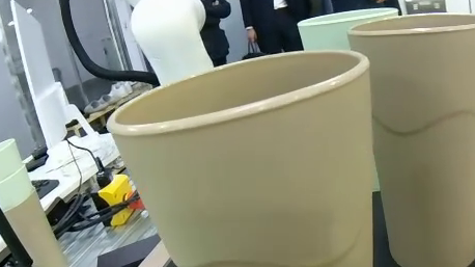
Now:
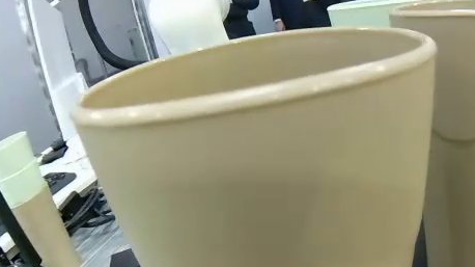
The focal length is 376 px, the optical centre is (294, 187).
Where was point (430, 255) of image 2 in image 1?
[391, 231]
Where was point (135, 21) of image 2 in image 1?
[109, 30]
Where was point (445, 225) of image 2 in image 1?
[401, 204]
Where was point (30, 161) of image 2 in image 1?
[19, 167]
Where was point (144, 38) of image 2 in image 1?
[118, 48]
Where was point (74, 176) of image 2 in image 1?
[57, 182]
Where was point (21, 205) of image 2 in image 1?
[11, 208]
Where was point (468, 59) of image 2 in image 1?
[410, 68]
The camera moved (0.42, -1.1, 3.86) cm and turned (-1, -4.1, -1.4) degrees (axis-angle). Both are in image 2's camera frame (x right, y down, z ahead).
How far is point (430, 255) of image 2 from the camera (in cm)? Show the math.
Match in image 1: (391, 231)
Lens distortion: too large to triangulate
Estimated depth ≈ 20.2 cm
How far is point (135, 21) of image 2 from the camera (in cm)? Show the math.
Match in image 1: (109, 30)
Lens distortion: too large to triangulate
Estimated depth ≈ 309.4 cm
